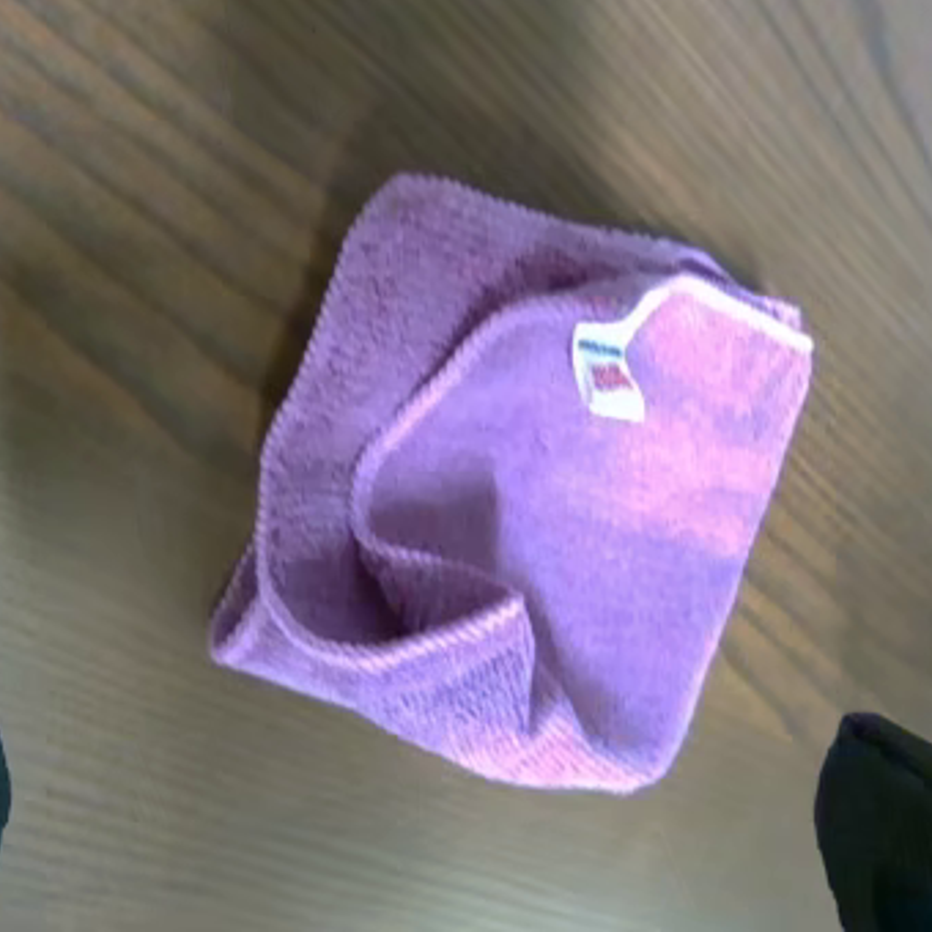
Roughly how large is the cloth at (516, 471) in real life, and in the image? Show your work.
Real size ≈ 13.1 cm
Edges: (422, 745), (600, 232)
Apparent size = √((600 − 422)² + (745 − 232)²) = 543 px
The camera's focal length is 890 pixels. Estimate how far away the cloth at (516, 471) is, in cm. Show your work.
Distance from the camera = focal length × real size ÷ apparent size = 890 × 13.1 ÷ 543 = 21.5 cm
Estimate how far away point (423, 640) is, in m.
0.18
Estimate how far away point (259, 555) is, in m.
0.19
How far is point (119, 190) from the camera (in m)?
0.18
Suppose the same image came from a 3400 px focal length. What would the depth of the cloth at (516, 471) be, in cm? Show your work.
Distance from the camera = focal length × real size ÷ apparent size = 3400 × 13.1 ÷ 543 = 82.0 cm
